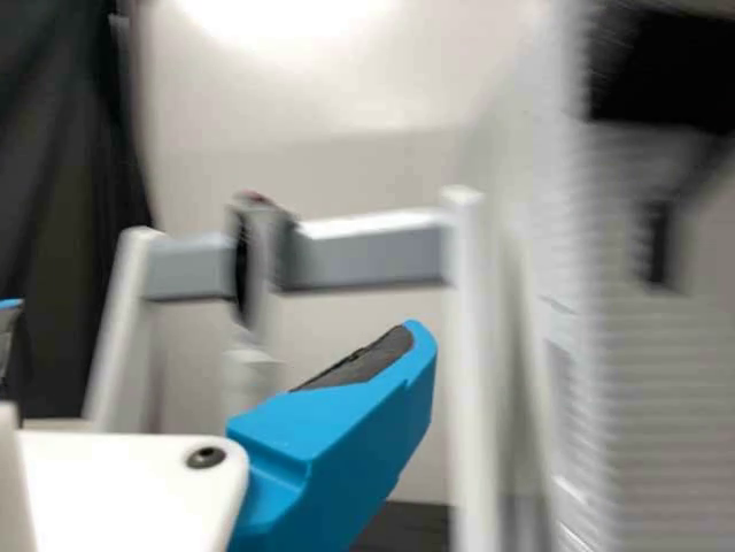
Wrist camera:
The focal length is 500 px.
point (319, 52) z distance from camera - 42.0 inches
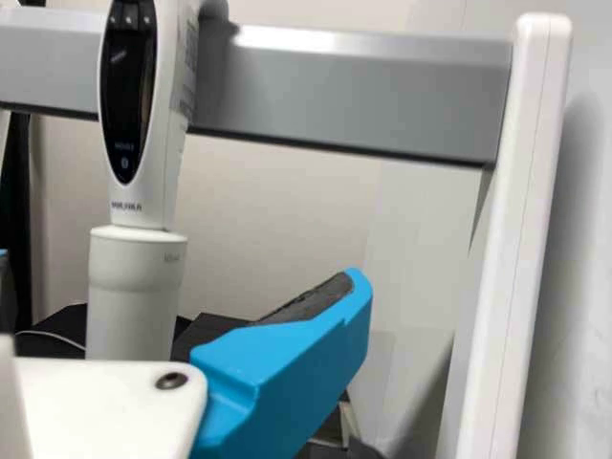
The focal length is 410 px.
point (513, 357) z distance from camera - 6.0 inches
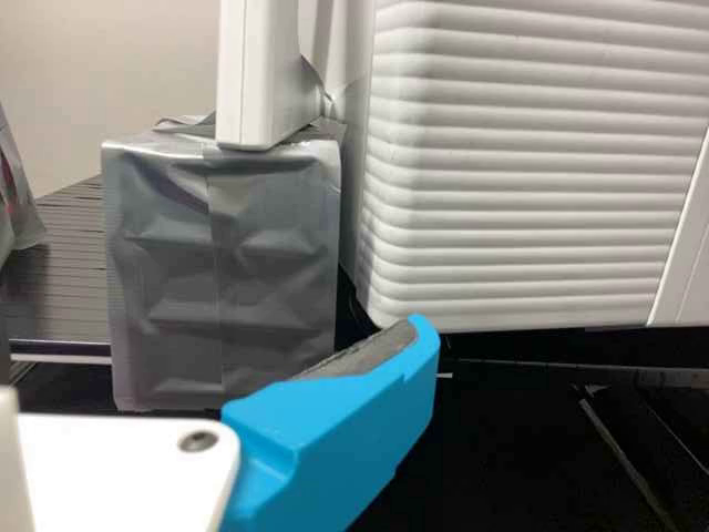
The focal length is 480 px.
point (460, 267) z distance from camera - 7.6 inches
